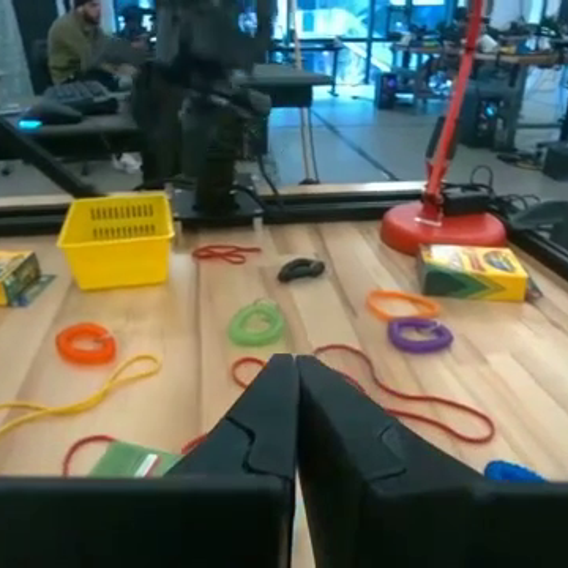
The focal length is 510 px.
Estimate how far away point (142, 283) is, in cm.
53.9
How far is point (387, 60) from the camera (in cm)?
447.1
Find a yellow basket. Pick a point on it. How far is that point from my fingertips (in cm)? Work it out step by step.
Where the fingertips would meet: at (303, 373), depth ≈ 10.9 cm
Yellow basket: at (111, 221), depth ≈ 62.2 cm
Forward = object depth − fingertip depth = 62.2 − 10.9 = 51.3 cm
Right of the fingertips ≈ -18.4 cm
Down from the fingertips ≈ -9.8 cm
Straight-line distance = √(forward² + right² + down²) = √(51.3² + (-18.4)² + (-9.8)²) = 55.4 cm
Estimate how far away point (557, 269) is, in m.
0.554
